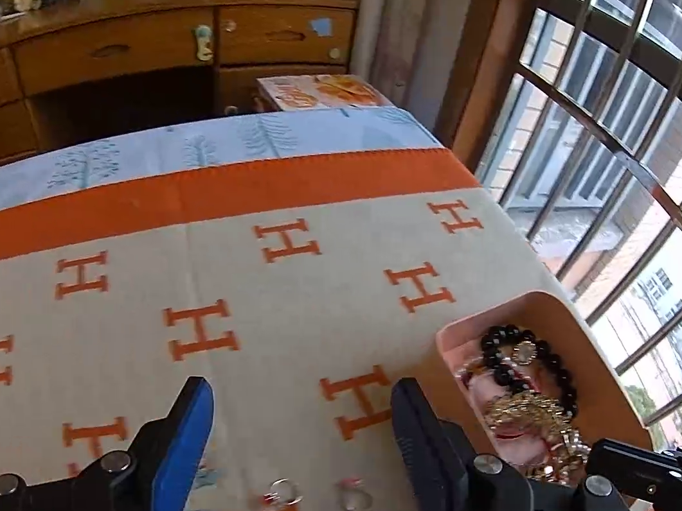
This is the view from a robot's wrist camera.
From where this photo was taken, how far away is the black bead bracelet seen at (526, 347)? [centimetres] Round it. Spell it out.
Twenty-seven centimetres.
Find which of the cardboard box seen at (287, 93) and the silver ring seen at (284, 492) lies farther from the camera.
The cardboard box.
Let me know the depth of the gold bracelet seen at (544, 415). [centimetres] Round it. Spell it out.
Twenty-one centimetres.
